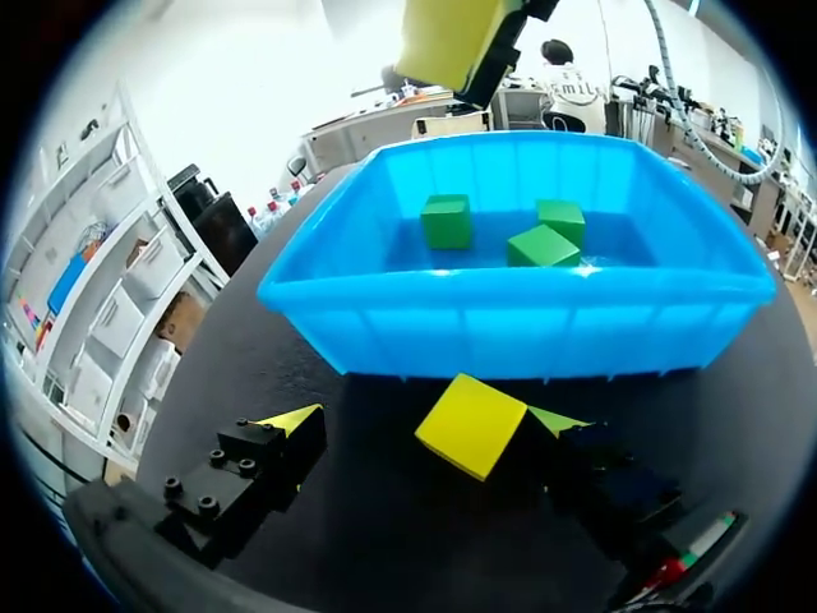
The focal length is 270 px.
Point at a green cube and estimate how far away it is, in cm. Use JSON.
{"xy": [447, 213], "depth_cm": 17.0}
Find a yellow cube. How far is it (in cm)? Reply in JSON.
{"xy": [472, 422], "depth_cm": 8.7}
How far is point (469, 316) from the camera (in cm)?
8.4
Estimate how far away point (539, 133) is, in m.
0.151
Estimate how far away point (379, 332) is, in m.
0.100
